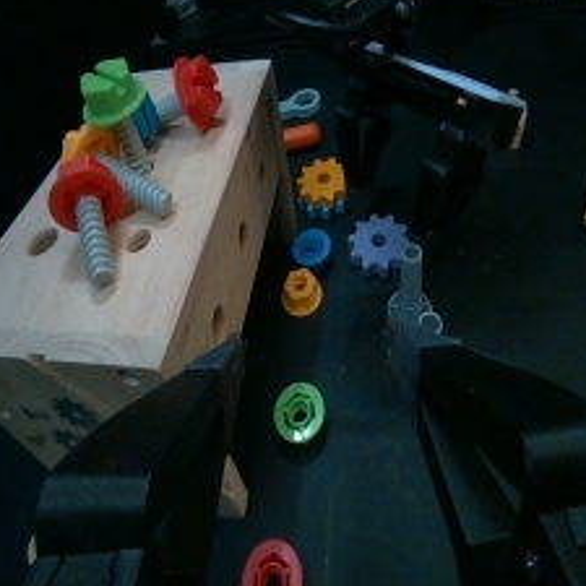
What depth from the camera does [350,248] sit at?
36.4 cm

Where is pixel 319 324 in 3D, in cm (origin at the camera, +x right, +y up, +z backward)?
(2.1, -1.9, -32.8)

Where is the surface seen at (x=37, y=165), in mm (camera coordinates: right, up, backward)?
(-312, 117, -504)

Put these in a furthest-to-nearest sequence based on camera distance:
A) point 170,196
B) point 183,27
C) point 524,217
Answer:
point 183,27, point 524,217, point 170,196

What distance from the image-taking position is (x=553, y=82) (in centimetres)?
44.8

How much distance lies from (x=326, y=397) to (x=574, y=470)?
0.742ft

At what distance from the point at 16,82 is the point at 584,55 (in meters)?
0.670

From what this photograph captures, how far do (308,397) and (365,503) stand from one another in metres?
0.062

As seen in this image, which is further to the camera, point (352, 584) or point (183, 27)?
point (183, 27)

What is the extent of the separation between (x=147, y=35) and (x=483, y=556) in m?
0.770

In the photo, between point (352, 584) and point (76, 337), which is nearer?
point (76, 337)

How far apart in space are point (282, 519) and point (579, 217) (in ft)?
1.009

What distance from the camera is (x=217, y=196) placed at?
0.220 m

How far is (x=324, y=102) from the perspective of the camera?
504 millimetres

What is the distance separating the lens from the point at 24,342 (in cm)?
18.3

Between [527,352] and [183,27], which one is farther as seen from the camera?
[183,27]

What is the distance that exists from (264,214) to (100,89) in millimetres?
128

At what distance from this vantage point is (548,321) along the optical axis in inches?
11.49

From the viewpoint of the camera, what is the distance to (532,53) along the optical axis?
486 millimetres

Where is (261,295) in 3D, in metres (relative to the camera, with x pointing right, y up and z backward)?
(-0.027, -0.002, -0.355)

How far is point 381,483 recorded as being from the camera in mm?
254

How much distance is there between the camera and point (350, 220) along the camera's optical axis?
38.5 cm

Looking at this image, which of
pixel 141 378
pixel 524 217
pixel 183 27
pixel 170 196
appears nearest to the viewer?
pixel 141 378
